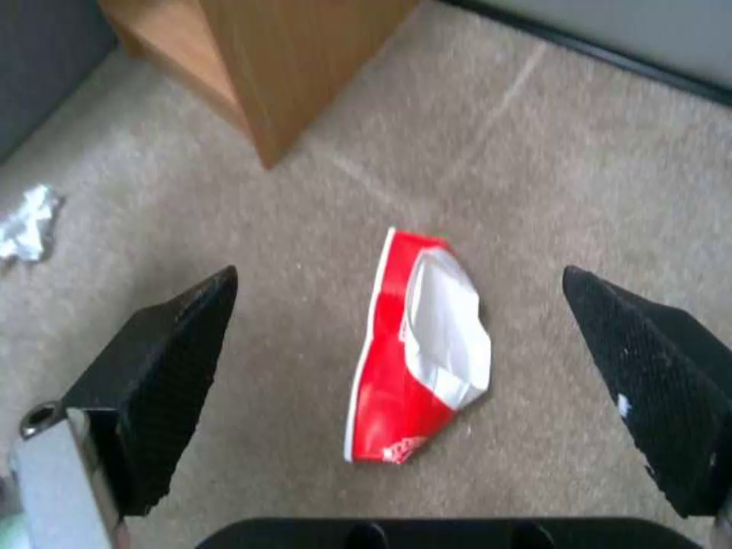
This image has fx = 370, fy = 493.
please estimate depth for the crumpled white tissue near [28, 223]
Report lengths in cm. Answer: 51.9 cm
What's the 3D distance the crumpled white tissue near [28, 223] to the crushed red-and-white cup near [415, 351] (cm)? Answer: 58.2 cm
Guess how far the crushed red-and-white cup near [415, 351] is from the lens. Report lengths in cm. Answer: 25.9 cm
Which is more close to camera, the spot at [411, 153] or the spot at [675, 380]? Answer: The spot at [675, 380]
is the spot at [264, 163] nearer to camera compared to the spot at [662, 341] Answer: No
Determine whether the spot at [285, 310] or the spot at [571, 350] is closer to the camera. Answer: The spot at [571, 350]
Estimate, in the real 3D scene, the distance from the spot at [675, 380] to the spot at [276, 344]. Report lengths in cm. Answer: 32.4 cm
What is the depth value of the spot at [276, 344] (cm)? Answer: 36.0 cm
